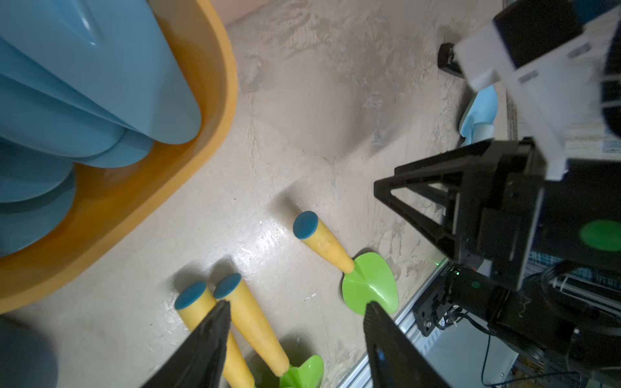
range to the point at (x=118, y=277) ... 6.0 inches
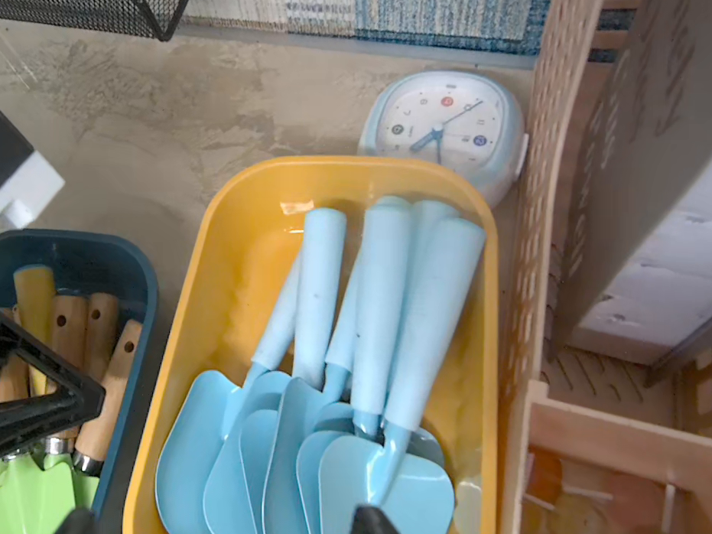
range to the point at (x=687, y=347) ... 11.1 inches
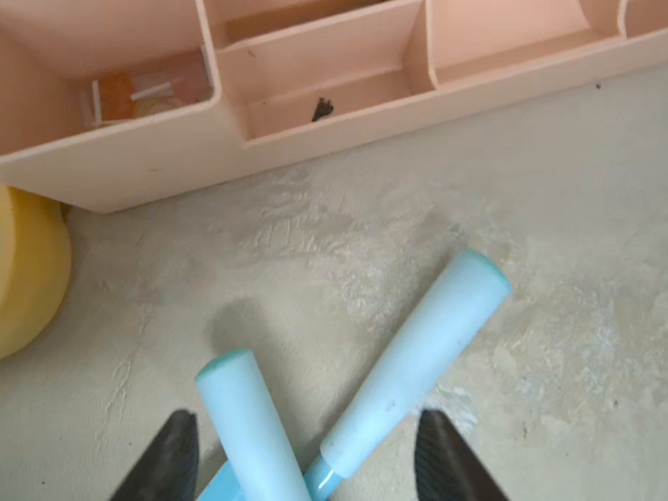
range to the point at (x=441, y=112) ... 8.5 inches
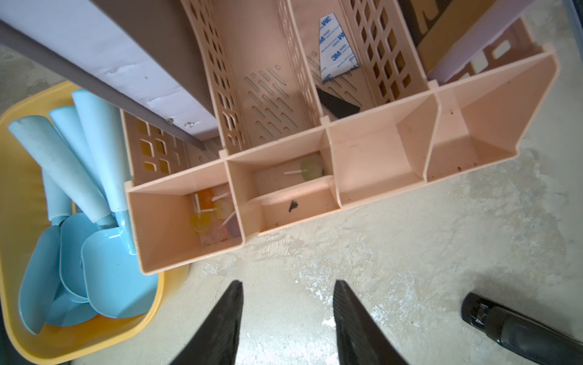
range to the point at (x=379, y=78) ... 8.7 inches
